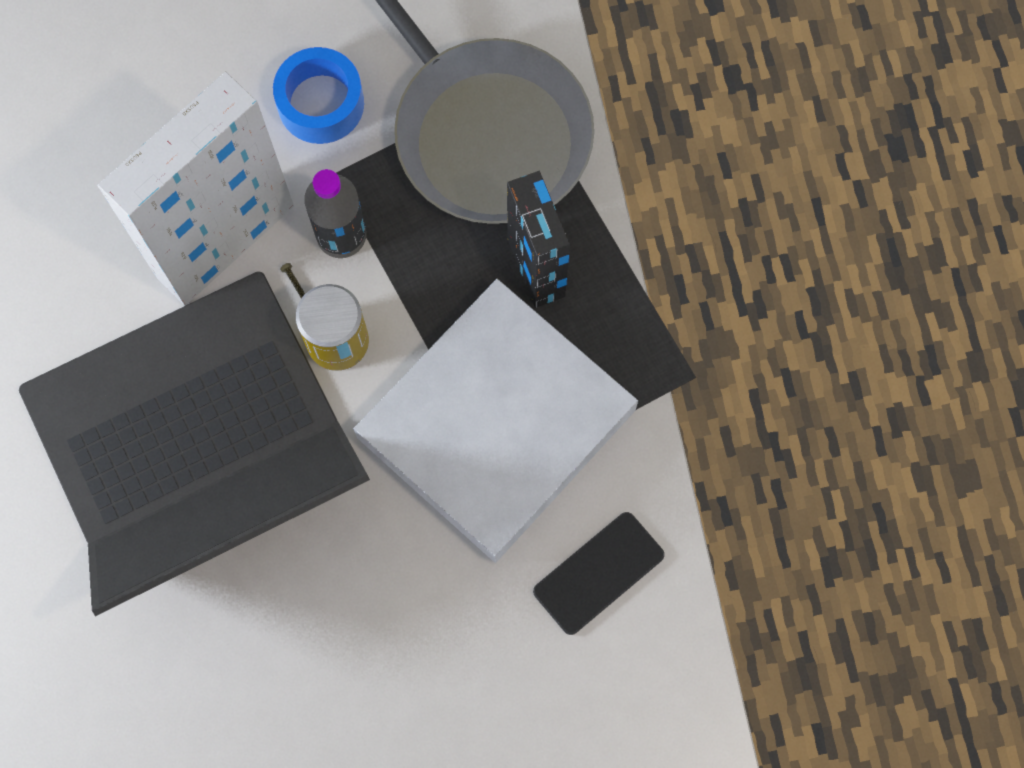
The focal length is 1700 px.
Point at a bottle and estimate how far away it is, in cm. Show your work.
Pixel: (335, 214)
Edge pixels: (310, 221), (359, 205)
Span in pixels = sqrt((359 - 310)^2 + (221 - 205)^2) = 52 px
True span ≈ 5.9 cm
Distance = focal length * true span / span in pixels = 1700 * 5.9 / 52 = 192.9 cm
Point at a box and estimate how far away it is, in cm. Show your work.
Pixel: (496, 419)
Edge pixels: (423, 497), (567, 339)
Span in pixels = sqrt((567 - 423)^2 + (497 - 339)^2) = 214 px
True span ≈ 24.7 cm
Distance = focal length * true span / span in pixels = 1700 * 24.7 / 214 = 196.2 cm
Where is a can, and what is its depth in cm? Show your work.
Pixel: (332, 327)
Edge pixels: (302, 337), (363, 317)
Span in pixels = sqrt((363 - 302)^2 + (337 - 317)^2) = 64 px
True span ≈ 7.2 cm
Distance = focal length * true span / span in pixels = 1700 * 7.2 / 64 = 191.2 cm
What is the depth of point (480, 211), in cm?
205.0
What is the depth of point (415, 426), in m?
1.932
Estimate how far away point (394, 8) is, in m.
2.059
